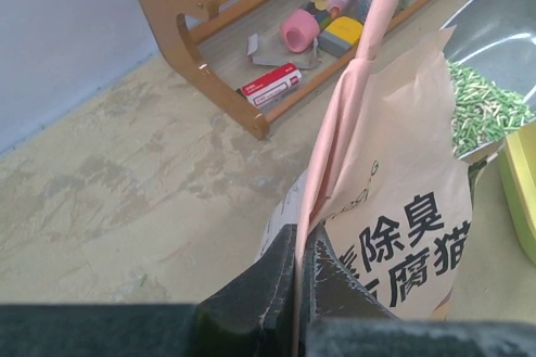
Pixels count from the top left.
(1) Suppose the scoop located at (533, 33) moved straight down the image without any sideways drift. Would it end up in the right half of the frame?
Solution: yes
(2) To measure how far the scoop located at (533, 33) is from the gripper, holding the tape's zero end at the gripper, which way would the tape run as seen from the camera, right or left?
Solution: right
